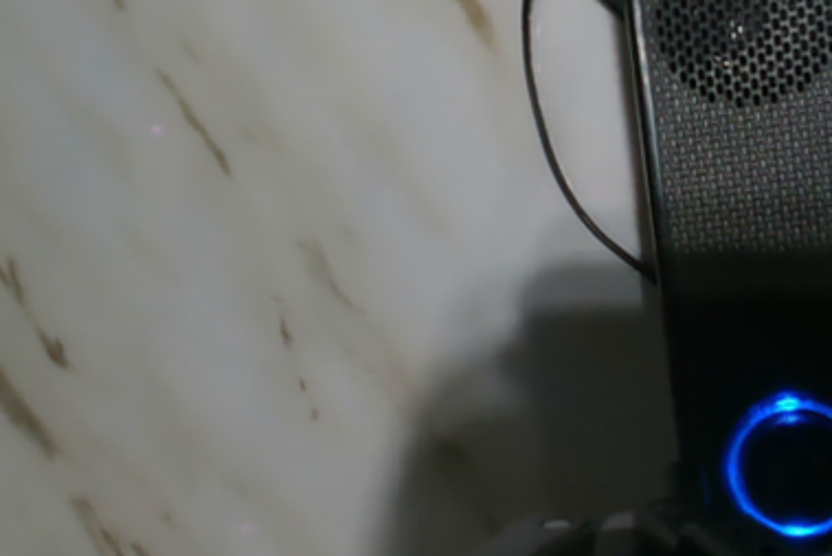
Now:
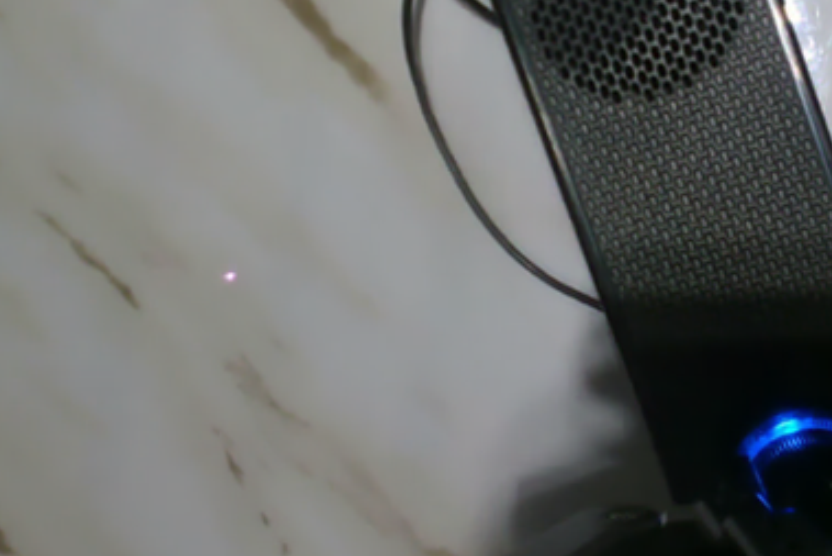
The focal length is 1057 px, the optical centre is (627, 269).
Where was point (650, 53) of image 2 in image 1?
[748, 68]
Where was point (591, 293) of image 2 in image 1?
[636, 255]
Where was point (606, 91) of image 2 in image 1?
[704, 91]
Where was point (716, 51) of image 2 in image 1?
[804, 79]
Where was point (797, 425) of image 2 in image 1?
[797, 404]
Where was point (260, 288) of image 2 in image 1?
[343, 184]
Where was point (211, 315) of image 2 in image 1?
[295, 198]
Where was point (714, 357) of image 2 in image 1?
[742, 332]
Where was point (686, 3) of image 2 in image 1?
[788, 32]
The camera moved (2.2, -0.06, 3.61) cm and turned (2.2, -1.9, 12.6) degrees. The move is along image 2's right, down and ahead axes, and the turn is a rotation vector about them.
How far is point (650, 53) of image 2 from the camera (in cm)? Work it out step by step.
Same point in image 1: (748, 68)
Lens distortion: small
Without the rotation = (748, 68) rotated by (-2.2, 1.9, -12.6) degrees = (740, 84)
Disparity in x = 740 - 650 = 90 px
Pixels from centre = 740 - 627 = 113 px
Depth = (focal length × move right - pixels from centre × move ahead) / disparity = (1057 × 2.2 - 113 × 3.61) / 90 = (2325.4 - 407.93) / 90 = 1917.47 / 90 = 21.3 cm
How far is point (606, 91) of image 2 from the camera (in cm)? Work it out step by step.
Same point in image 1: (704, 91)
Lens distortion: small
Without the rotation = (704, 91) rotated by (-2.2, 1.9, -12.6) degrees = (702, 116)
Disparity in x = 702 - 606 = 96 px
Pixels from centre = 702 - 627 = 75 px
Depth = (focal length × move right - pixels from centre × move ahead) / disparity = (1057 × 2.2 - 75 × 3.61) / 96 = (2325.4 - 270.75) / 96 = 2054.65 / 96 = 21.4 cm
